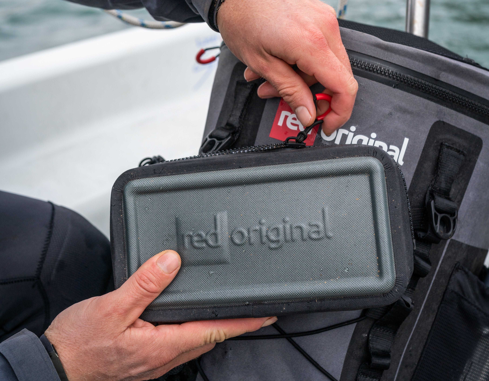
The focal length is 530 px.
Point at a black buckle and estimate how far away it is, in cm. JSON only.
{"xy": [441, 220], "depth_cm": 42.5}
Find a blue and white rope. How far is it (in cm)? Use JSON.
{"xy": [143, 22], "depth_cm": 69.6}
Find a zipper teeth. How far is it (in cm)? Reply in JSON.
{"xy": [235, 151], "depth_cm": 42.3}
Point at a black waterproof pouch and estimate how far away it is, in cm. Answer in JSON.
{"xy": [267, 232], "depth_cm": 38.2}
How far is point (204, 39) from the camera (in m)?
0.93
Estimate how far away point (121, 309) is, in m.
0.38
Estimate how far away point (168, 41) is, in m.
0.89
